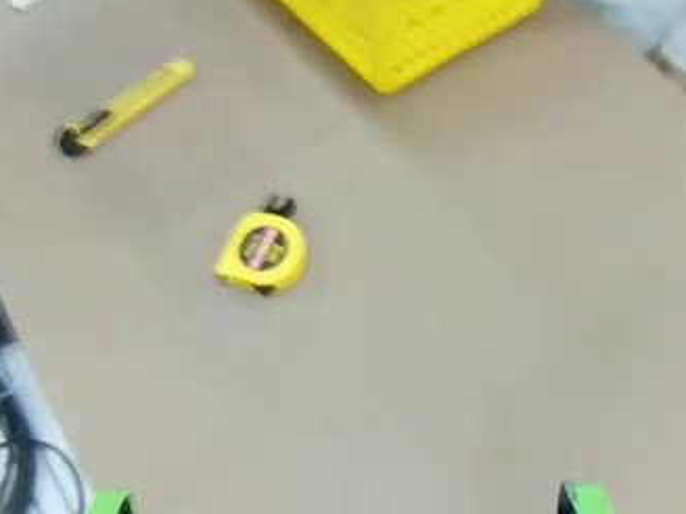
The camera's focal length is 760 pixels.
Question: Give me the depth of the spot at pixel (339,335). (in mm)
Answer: 572 mm

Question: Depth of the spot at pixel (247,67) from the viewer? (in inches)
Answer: 28.3 in

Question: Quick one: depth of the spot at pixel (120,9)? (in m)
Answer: 0.813 m

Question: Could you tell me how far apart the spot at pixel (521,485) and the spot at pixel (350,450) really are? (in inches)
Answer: 4.9 in

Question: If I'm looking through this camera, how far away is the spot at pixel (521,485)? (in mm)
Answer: 489 mm

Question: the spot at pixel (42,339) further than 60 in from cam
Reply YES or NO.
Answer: NO

